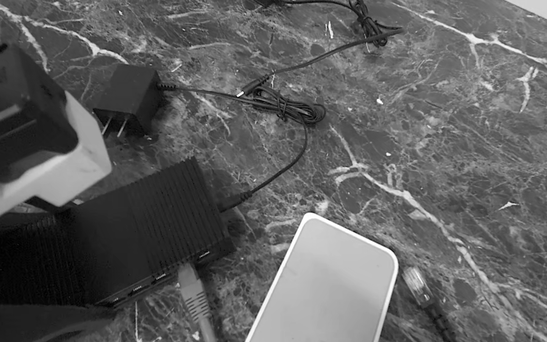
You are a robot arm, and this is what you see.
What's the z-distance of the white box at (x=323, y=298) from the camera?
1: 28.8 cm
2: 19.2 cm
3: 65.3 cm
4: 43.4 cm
2: 19.2 cm
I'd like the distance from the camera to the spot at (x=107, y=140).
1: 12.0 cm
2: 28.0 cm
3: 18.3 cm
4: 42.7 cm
2: 28.0 cm
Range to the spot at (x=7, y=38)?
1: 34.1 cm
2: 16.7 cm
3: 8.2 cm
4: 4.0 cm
1: 34.1 cm
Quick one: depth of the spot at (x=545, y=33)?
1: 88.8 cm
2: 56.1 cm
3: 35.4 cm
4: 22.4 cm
3: 35.4 cm
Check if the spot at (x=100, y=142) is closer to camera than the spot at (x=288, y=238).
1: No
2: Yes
2: Yes
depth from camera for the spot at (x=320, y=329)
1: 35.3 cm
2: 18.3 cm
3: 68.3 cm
2: 18.3 cm
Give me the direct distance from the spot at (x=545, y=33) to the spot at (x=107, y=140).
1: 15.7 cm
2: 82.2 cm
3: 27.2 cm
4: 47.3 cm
4: 47.3 cm
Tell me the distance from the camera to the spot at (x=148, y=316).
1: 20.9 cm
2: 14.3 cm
1: 20.9 cm
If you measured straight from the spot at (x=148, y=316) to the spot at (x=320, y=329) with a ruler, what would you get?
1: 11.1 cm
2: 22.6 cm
1: 11.1 cm
